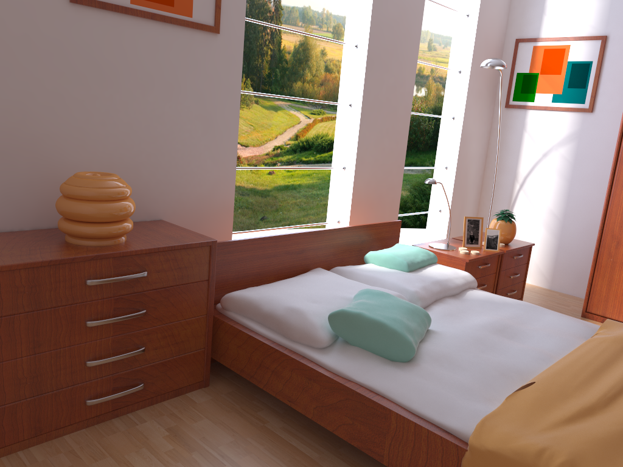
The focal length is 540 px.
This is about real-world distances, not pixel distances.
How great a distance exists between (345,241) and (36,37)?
5.59 ft

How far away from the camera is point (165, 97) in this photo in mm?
2260

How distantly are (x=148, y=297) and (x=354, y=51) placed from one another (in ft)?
6.46

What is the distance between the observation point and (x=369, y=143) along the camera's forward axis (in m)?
3.29

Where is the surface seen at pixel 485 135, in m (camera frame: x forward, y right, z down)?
(4.30, 1.39, -0.78)

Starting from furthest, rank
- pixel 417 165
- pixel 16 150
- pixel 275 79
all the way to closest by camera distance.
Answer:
pixel 417 165 → pixel 275 79 → pixel 16 150

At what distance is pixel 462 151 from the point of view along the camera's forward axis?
4092mm

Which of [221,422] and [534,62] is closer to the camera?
[221,422]

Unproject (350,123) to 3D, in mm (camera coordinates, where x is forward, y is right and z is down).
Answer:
(3228, 235, -657)

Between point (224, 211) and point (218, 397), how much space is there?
0.89 metres

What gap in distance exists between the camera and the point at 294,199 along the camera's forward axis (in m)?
5.58

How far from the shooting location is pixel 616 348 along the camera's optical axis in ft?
6.89

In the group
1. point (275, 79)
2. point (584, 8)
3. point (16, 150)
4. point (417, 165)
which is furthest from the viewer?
point (417, 165)

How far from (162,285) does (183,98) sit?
849 millimetres

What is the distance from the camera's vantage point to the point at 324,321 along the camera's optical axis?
2023 mm

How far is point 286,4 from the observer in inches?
199

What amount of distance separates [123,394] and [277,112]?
12.4 feet

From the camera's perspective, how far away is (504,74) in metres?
4.23

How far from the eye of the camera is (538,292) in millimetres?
4011

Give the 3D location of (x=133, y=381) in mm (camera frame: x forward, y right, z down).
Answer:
(1964, -648, 539)

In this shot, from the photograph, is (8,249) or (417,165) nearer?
(8,249)

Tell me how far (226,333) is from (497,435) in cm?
113

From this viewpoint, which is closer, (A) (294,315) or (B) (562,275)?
(A) (294,315)
